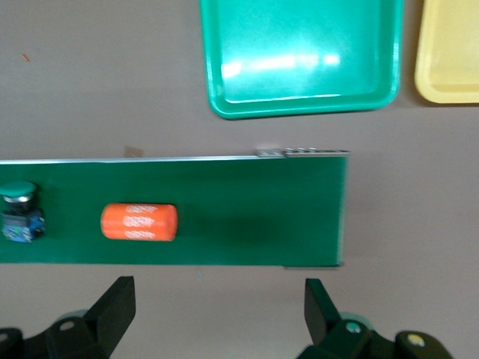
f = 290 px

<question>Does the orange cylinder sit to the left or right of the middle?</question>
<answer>left</answer>
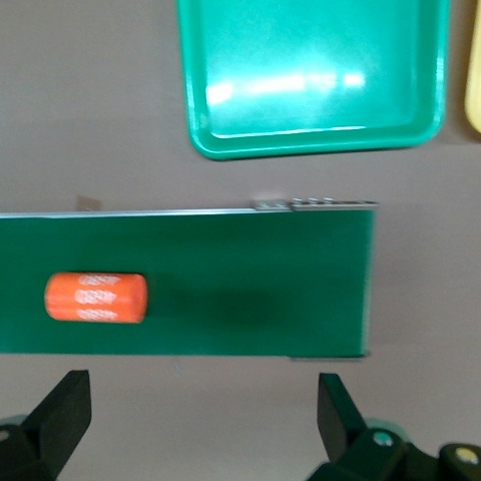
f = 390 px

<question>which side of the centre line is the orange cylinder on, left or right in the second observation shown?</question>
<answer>left</answer>
